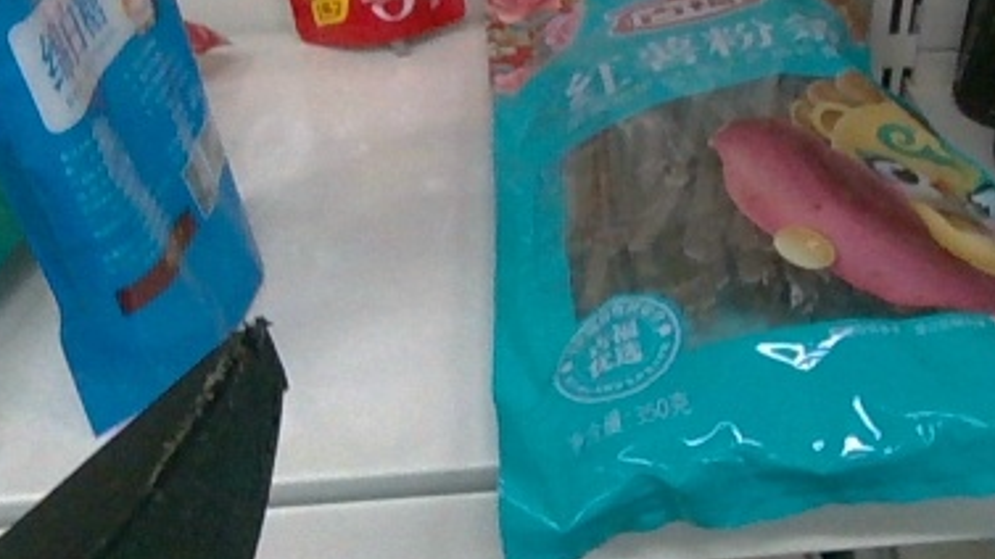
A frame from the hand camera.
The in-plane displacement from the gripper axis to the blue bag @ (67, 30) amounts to 16 centimetres to the left and 6 centimetres down.
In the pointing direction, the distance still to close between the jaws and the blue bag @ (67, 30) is 20 centimetres.
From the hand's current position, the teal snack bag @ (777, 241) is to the right.
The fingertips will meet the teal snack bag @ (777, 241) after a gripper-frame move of 5 centimetres to the right, 14 centimetres down and 21 centimetres forward.
